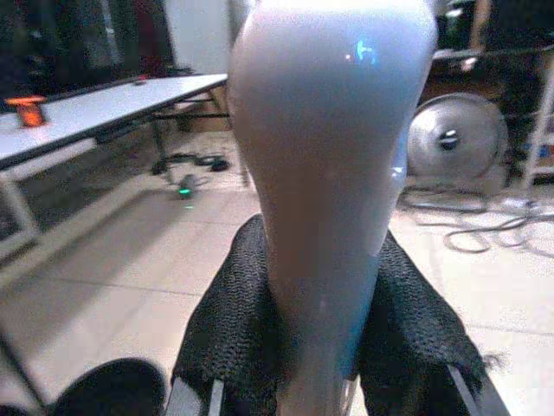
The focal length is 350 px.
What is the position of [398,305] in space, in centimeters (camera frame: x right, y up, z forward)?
(2.0, -1.7, 6.1)

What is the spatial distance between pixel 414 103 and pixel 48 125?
3.899 feet

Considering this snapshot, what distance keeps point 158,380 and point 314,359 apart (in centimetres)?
82.1

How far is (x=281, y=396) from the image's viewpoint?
74mm

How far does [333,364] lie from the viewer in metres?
0.066

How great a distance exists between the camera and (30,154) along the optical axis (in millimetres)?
804

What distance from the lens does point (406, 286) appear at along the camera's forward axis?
65mm

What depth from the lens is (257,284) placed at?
0.206 feet

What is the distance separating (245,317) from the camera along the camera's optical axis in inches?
2.27

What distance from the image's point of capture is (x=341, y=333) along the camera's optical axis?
61 mm

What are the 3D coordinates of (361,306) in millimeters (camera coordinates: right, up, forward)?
(14, -16, 60)

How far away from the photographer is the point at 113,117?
1.012 meters

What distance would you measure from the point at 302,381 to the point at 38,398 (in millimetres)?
1084

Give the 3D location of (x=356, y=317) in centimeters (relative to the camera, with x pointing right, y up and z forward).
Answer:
(1.3, -1.9, 6.1)

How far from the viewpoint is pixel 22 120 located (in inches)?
39.38

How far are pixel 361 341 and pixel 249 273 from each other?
25mm

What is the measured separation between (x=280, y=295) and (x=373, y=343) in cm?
2.0
